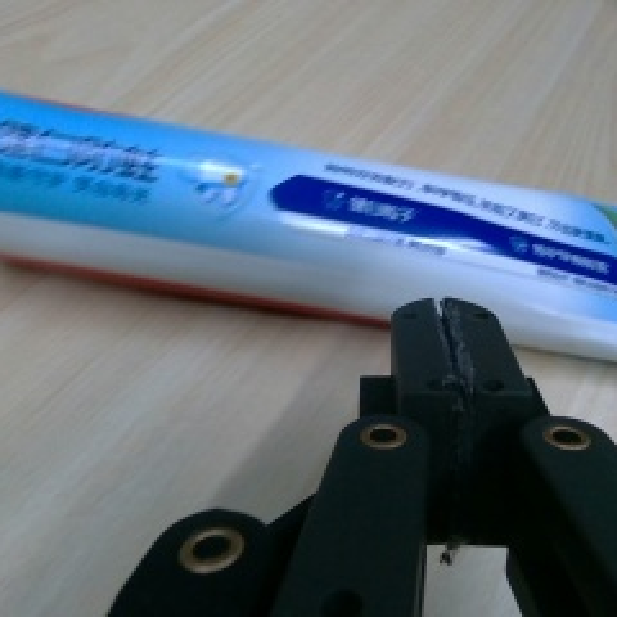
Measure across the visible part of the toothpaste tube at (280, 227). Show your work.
True size ~ 3.8 cm
Edge pixels: (266, 303), (295, 146)
Size in pixels = sqrt((295 - 266)**2 + (303 - 146)**2) = 160 px
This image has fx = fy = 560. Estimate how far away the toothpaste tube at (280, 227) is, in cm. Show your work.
Distance from the camera = focal length * true size / size in pixels = 560 * 3.8 / 160 = 13.3 cm
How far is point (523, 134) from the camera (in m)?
0.202
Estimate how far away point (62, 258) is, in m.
0.123
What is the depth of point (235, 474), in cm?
12.2
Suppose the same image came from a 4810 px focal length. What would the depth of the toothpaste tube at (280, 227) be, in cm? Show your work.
Distance from the camera = focal length * true size / size in pixels = 4810 * 3.8 / 160 = 114.2 cm
